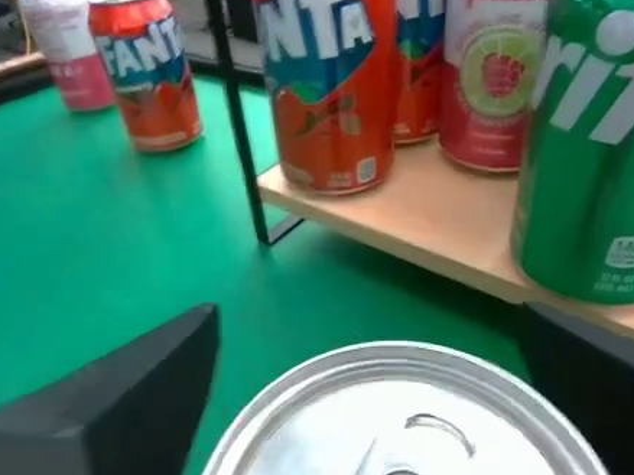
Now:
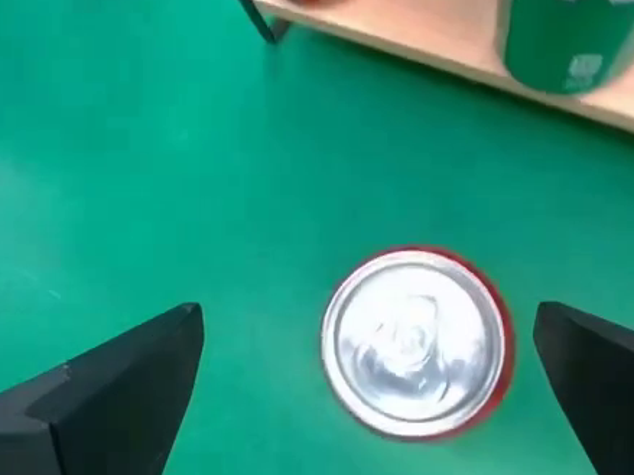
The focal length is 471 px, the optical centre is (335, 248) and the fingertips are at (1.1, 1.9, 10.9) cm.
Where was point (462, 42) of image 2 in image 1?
[474, 248]
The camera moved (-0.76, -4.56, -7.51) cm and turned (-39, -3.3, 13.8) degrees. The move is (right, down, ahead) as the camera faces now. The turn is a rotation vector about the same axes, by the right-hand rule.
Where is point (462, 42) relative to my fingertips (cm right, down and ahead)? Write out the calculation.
Same point in image 1: (474, 248)
Lens distortion: small
Corrected for the turn = (474, 248) rotated by (39, 3.3, -13.8) degrees = (501, -192)
Disparity in y = -192 − 42 = -234 px
Pixels from centre = -192 − 248 = -440 px
Depth = (focal length × move down − pixels from centre × move ahead) / disparity = (471 × (-4.56) − (-440) × (-7.51)) / (-234) = (-2147.76 − 3304.4) / (-234) = -5452.16 / (-234) = 23.3 cm
Right of the camera ≈ 6.4 cm
Down from the camera ≈ -10.3 cm
From the fingertips = (right, down, depth) − fingertips = (6.4, -10.3, 23.3) − (1.1, 1.9, 10.9) = (5.3, -12.2, 12.4) cm
Between the fingers? no
